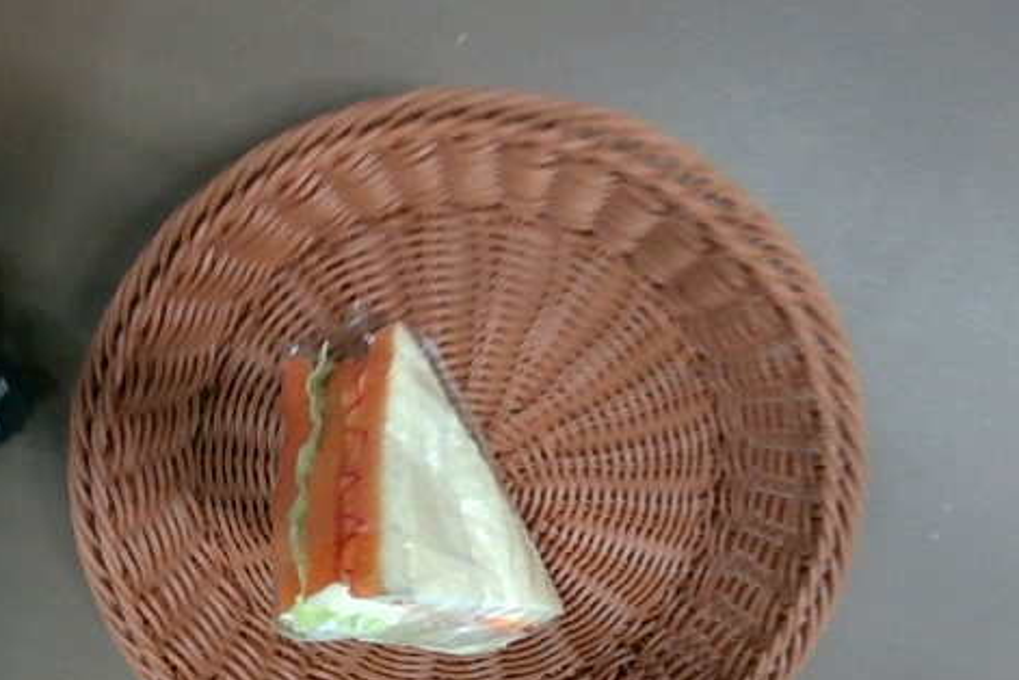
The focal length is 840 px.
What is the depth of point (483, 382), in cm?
33.3
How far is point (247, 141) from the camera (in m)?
0.325
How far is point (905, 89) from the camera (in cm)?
31.4
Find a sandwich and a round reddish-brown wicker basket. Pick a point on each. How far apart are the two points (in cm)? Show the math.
Sandwich: pixel (399, 538), depth ≈ 24.2 cm
Round reddish-brown wicker basket: pixel (645, 354), depth ≈ 33.2 cm
Difference in the image plane ≈ 11.5 cm
Depth difference = 33.2 - 24.2 = 9.0 cm
Total distance = √(difference in the image plane² + depth difference²) = √(11.5² + 9.0²) = 14.6 cm
